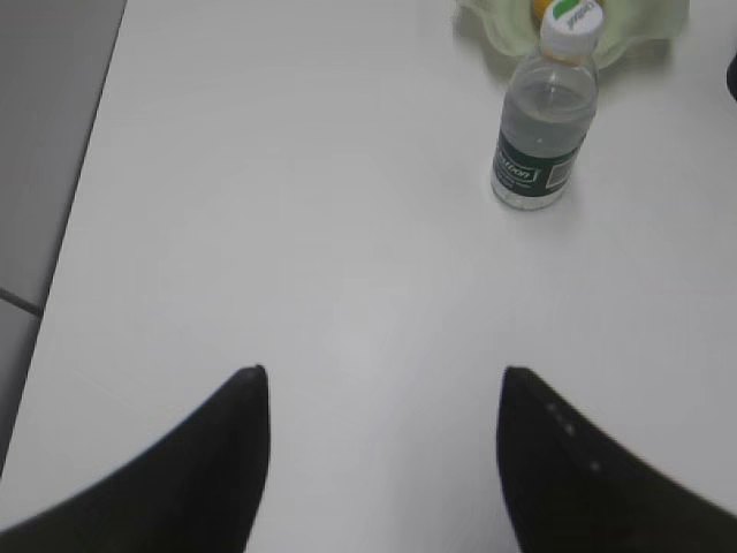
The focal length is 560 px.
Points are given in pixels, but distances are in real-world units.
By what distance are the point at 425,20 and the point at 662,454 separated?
42.2 cm

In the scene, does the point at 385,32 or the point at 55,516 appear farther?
the point at 385,32

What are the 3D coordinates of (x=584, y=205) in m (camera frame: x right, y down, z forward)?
(0.172, -0.041, 0.453)

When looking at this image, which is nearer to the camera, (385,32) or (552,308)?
(552,308)

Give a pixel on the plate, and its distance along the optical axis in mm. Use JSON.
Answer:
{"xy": [488, 20], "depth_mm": 486}

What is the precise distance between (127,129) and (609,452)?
1.739 ft

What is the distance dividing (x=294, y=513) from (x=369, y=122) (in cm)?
32.0

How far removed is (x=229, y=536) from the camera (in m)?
0.095

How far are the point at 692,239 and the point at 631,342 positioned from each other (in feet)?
0.327

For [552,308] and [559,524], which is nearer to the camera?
[559,524]

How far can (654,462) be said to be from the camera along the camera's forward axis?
0.369m

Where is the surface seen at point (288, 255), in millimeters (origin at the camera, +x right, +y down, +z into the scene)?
(-65, -2, 456)

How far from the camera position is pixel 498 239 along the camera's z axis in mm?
446

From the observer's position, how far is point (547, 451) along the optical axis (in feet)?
0.295

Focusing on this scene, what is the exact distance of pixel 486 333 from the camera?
1.360 feet

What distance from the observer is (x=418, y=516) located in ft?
1.202

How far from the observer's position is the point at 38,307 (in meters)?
0.459

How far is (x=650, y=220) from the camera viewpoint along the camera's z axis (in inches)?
17.41
